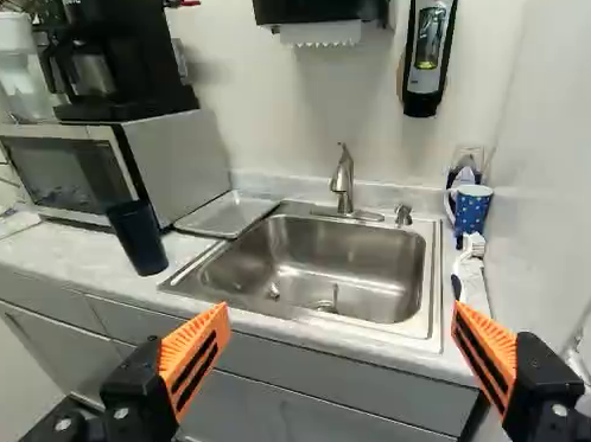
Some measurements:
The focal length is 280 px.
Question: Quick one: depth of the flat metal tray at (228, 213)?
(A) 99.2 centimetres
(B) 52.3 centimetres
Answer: A

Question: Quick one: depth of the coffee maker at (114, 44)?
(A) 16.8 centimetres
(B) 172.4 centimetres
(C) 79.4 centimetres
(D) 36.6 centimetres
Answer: C

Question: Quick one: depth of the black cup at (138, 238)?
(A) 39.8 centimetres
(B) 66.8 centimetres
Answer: B

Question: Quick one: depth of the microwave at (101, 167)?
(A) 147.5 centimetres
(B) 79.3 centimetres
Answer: B

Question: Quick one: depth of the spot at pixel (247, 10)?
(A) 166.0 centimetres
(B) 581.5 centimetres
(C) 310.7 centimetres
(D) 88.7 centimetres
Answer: D

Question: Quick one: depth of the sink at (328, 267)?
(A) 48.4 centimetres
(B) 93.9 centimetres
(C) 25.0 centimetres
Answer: B

